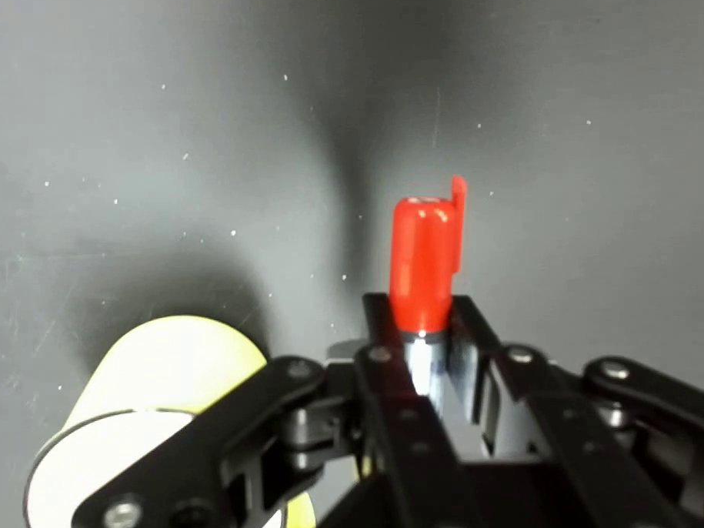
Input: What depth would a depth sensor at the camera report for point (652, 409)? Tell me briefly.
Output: Point (652, 409) sits about 11.2 centimetres away.
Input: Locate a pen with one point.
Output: (422, 285)
